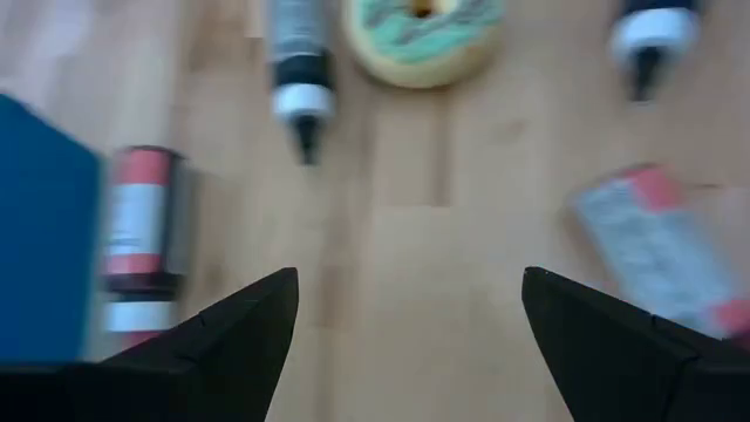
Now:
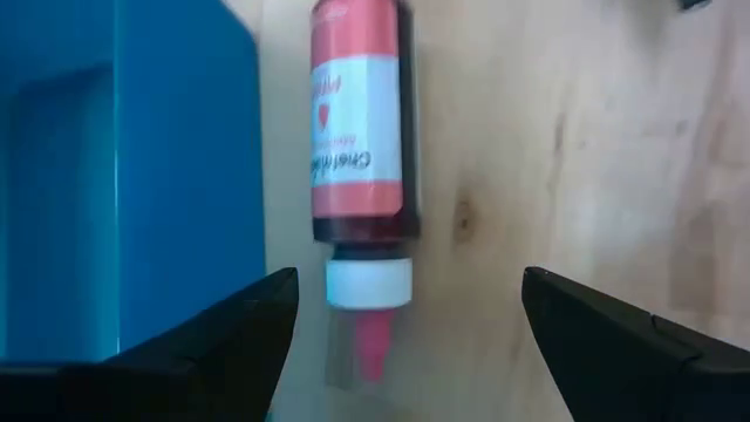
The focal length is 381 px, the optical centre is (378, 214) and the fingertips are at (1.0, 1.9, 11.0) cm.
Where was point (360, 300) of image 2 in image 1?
[136, 326]
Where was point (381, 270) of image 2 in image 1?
[152, 307]
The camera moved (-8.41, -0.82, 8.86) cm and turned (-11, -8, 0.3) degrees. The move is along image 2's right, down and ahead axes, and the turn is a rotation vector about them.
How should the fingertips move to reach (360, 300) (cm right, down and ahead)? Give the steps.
Match in image 1: (136, 326)
Lens distortion: small
Without the rotation = (136, 326) rotated by (11, 8, -0.3) degrees = (212, 246)
Disparity in x = 212 − 360 = -148 px
Pixels from centre = 212 − 378 = -166 px
Depth = (focal length × move right − pixels from centre × move ahead) / disparity = (381 × (-8.41) − (-166) × 8.86) / (-148) = (-3204.21 − (-1470.76)) / (-148) = -1733.45 / (-148) = 11.7 cm
Right of the camera = (x − centre x) × depth / focal length = (360 − 378) × 11.7 / 381 = -0.6 cm
Down from the camera = (y − centre y) × depth / focal length = (300 − 214) × 11.7 / 381 = 2.6 cm
Offset = (right, down, depth) − fingertips = (-0.6, 2.6, 11.7) − (1.0, 1.9, 11.0) = (-1.6, 0.7, 0.7) cm
Is that point where the fingertips would close? yes
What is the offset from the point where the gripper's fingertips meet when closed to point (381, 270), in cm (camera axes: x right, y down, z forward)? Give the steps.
Match in image 1: (152, 307)
Lens distortion: small
Without the rotation = (152, 307) rotated by (11, 8, -0.3) degrees = (224, 229)
Disparity in x = 224 − 381 = -157 px
Pixels from centre = 224 − 378 = -154 px
Depth = (focal length × move right − pixels from centre × move ahead) / disparity = (381 × (-8.41) − (-154) × 8.86) / (-157) = (-3204.21 − (-1364.44)) / (-157) = -1839.77 / (-157) = 11.7 cm
Right of the camera = (x − centre x) × depth / focal length = (381 − 378) × 11.7 / 381 = 0.1 cm
Down from the camera = (y − centre y) × depth / focal length = (270 − 214) × 11.7 / 381 = 1.7 cm
Offset = (right, down, depth) − fingertips = (0.1, 1.7, 11.7) − (1.0, 1.9, 11.0) = (-0.9, -0.2, 0.7) cm
Is that point where the fingertips would close? maybe
